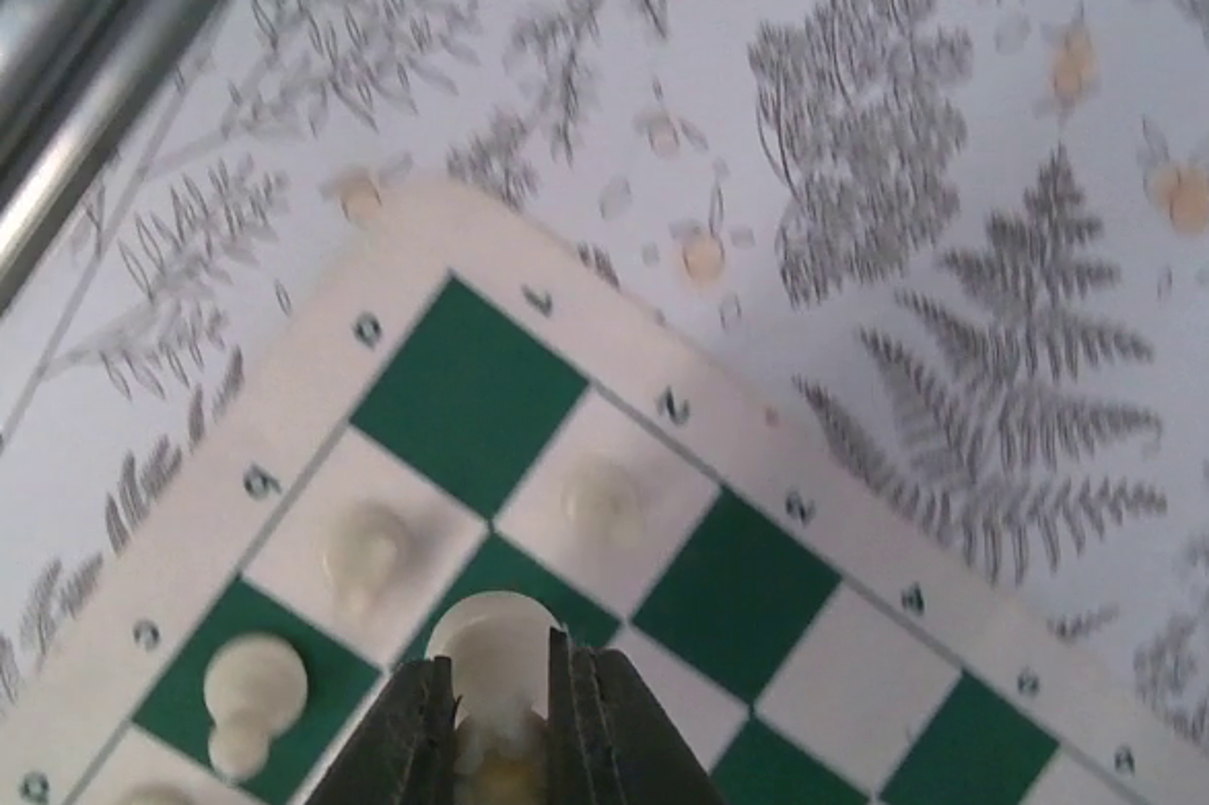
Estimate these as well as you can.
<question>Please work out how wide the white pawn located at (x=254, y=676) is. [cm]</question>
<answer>1.9</answer>
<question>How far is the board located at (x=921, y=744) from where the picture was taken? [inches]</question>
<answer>8.0</answer>
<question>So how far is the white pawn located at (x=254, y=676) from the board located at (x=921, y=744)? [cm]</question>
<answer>15.2</answer>
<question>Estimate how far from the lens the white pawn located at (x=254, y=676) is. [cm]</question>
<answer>17.6</answer>
